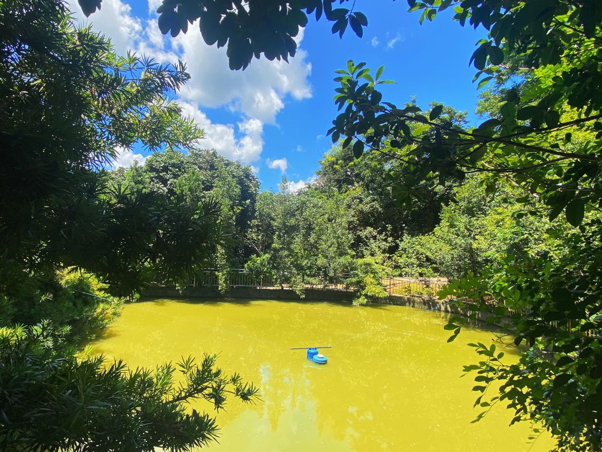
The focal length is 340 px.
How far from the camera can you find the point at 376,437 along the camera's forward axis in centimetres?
390

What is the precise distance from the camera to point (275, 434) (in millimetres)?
3811

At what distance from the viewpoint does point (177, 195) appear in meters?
1.04

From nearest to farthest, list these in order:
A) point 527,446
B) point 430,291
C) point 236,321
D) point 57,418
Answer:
point 57,418 → point 527,446 → point 236,321 → point 430,291

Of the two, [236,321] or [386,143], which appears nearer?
[386,143]

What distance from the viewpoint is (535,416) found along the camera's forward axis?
4.07 ft

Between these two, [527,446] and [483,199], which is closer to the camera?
[527,446]

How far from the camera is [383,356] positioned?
21.1 feet

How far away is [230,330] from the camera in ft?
24.4

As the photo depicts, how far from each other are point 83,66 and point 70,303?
3.80 metres

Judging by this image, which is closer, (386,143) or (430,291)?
(386,143)

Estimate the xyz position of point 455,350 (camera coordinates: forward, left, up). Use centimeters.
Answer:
(700, -299, -245)

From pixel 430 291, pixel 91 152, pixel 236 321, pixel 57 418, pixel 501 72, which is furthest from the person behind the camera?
pixel 430 291

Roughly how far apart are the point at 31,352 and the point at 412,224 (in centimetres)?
1596

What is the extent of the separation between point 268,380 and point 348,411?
52.2 inches

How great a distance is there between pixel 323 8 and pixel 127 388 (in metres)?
1.38

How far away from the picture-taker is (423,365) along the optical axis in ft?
20.0

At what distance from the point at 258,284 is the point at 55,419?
36.4 ft

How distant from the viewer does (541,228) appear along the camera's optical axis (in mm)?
6405

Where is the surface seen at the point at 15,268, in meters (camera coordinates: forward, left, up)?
(0.97, 0.89, -0.13)

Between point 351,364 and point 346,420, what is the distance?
1.75m

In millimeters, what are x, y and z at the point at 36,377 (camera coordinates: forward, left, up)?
(936, 789, -449)

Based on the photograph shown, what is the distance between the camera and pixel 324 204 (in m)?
11.8
